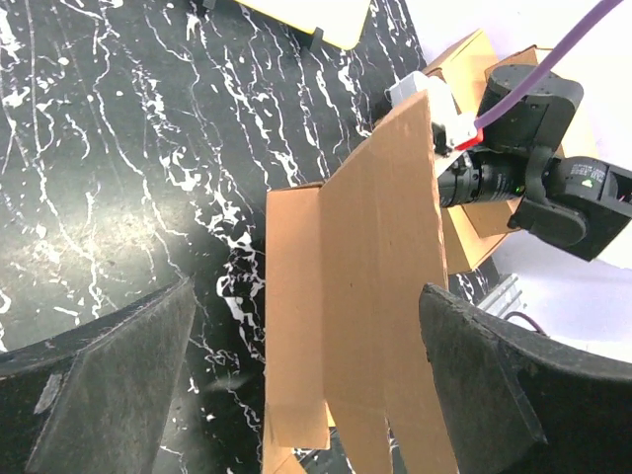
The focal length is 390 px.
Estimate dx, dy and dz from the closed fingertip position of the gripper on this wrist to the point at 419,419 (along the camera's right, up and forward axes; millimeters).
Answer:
(57, -71, 43)

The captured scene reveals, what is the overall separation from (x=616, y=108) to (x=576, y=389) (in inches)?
28.22

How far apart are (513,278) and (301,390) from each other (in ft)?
2.07

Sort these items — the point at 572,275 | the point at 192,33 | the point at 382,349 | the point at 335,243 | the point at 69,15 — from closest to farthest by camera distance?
the point at 382,349 < the point at 335,243 < the point at 69,15 < the point at 192,33 < the point at 572,275

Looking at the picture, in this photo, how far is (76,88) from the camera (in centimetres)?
33.9

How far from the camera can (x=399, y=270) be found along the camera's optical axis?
0.22m

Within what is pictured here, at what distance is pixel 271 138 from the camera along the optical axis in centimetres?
46.1

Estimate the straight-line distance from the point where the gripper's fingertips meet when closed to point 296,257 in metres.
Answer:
0.17

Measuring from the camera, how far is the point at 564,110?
0.29m

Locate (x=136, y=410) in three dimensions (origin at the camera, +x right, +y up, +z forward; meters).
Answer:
(-0.044, -0.044, 0.099)

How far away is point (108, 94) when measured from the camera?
1.163 feet

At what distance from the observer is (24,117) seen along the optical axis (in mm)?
311

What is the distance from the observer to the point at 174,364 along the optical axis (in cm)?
12.6

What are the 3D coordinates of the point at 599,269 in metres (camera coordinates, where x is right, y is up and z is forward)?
(0.510, -0.052, 0.670)

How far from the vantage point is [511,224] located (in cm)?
35.0

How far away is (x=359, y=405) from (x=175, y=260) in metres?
0.22

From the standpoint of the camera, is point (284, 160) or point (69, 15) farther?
point (284, 160)

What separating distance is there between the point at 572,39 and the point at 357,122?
14.89 inches

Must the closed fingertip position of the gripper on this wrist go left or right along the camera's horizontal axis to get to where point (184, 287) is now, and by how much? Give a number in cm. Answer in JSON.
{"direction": "left", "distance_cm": 4.2}

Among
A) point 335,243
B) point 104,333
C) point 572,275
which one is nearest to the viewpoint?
point 104,333

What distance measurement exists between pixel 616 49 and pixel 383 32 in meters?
0.35

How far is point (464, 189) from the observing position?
34.6 centimetres

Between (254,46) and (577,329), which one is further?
(577,329)

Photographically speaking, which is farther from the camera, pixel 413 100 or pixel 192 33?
pixel 192 33

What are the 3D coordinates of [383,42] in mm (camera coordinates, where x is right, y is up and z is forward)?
(125, 328, 640)

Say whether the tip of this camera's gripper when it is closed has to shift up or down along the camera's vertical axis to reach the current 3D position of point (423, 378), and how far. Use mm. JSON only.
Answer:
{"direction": "down", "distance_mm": 51}

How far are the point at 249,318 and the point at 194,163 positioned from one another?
0.557 feet
